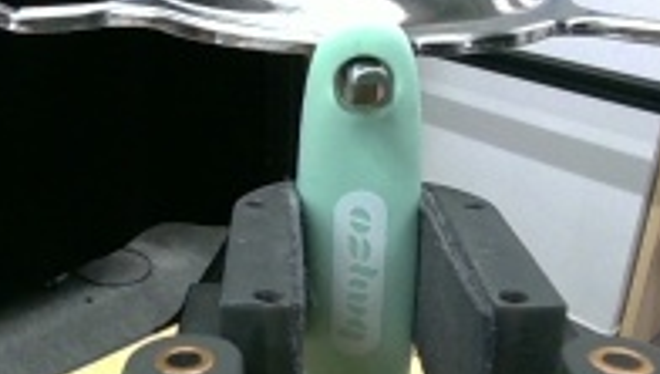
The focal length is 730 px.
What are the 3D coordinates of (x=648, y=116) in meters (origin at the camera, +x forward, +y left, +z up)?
(1.440, -0.611, 0.136)

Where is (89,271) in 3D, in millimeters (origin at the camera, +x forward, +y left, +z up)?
(1901, 637, -223)

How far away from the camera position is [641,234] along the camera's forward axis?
152.4 cm

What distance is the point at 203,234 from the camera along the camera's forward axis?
2.102 m

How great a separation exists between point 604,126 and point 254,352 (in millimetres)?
1539

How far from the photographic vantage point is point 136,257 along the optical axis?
6.477 ft

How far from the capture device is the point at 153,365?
68 mm

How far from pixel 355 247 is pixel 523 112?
1578 millimetres

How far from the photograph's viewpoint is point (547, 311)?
2.94 inches

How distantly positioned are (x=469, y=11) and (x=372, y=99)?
3.6cm

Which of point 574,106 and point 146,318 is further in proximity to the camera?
point 146,318

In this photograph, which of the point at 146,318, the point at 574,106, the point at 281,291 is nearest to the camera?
the point at 281,291

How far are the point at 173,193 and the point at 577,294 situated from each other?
3.475ft

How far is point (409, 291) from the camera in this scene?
0.106 m

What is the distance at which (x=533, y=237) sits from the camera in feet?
5.507

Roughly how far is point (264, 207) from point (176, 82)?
1827 mm

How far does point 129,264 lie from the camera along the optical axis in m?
1.949

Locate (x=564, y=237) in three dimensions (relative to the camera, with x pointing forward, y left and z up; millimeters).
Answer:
(1627, -510, -111)

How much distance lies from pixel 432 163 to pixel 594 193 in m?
0.405

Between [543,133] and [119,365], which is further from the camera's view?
[543,133]

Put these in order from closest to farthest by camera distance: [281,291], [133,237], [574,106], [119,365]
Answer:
[281,291] → [119,365] → [574,106] → [133,237]

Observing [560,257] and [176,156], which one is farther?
[176,156]

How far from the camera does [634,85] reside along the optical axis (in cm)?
111.0
